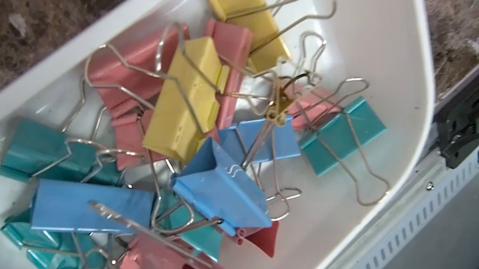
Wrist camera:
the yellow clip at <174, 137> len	52 mm
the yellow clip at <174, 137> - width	27 mm
